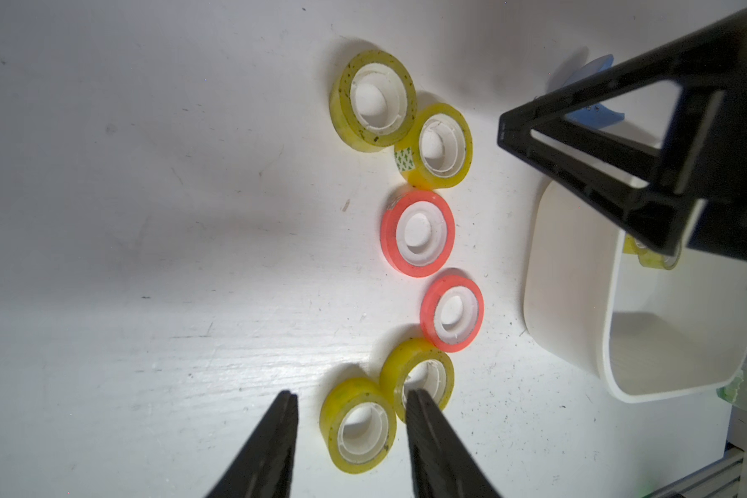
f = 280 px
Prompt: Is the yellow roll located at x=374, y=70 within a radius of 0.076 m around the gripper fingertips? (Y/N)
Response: N.

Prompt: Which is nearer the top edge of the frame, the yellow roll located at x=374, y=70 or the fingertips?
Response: The yellow roll located at x=374, y=70.

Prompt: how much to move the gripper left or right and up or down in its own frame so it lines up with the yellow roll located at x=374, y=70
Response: 0.011 m to the right; 0.097 m up.

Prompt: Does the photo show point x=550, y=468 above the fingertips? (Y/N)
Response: N.

